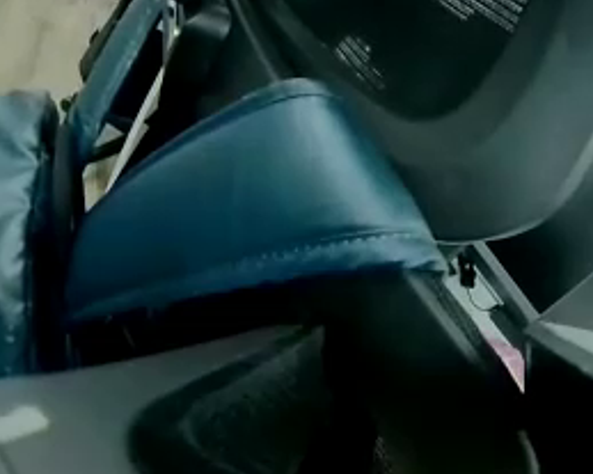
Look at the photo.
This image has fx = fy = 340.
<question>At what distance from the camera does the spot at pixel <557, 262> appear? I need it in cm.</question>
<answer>Around 40.4cm.</answer>
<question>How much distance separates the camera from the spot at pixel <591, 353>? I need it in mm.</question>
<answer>Around 56mm.</answer>
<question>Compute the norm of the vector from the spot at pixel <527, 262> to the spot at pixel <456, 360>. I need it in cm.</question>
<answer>Around 46.2cm.</answer>
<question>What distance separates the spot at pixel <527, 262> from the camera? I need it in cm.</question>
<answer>Around 44.0cm.</answer>
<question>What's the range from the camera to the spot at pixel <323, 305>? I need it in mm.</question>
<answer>Around 97mm.</answer>
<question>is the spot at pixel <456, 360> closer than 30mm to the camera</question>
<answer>No.</answer>
